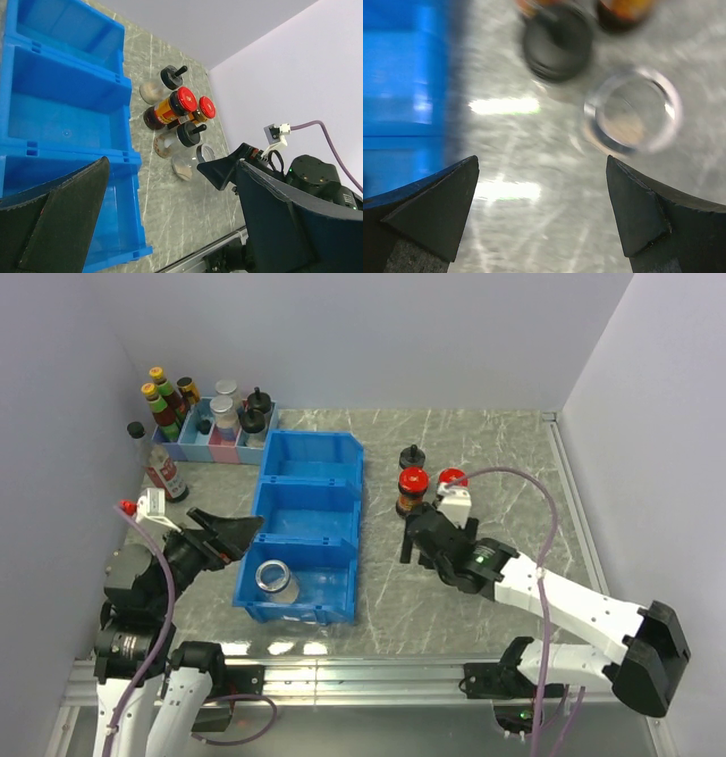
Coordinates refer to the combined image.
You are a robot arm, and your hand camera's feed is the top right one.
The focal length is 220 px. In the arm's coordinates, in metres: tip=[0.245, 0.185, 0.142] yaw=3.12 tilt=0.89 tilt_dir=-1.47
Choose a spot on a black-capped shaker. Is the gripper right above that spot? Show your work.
Black-capped shaker: at (559, 42)
Going straight down, the gripper lands at: (562, 150)
Offset right in the image ≈ 0.010 m
Offset up in the image ≈ 0.087 m
Image right, in the arm's axes = (cos(yaw), sin(yaw)) = (cos(3.12), sin(3.12)) = (-1.000, 0.022)
Image up, in the arm's axes = (-sin(yaw), cos(yaw)) = (-0.022, -1.000)
Move = offset right × image right + offset up × image up = 0.010 × (-1.000, 0.022) + 0.087 × (-0.022, -1.000) = (-0.012, -0.087) m
Goal = tip + move = (0.245, 0.185) + (-0.012, -0.087) = (0.233, 0.098) m
Length of the move = √((-0.012)² + (-0.087)²) = 0.088 m
Lined up (within 0.02 m)? 0.088 ≥ 0.02, so no
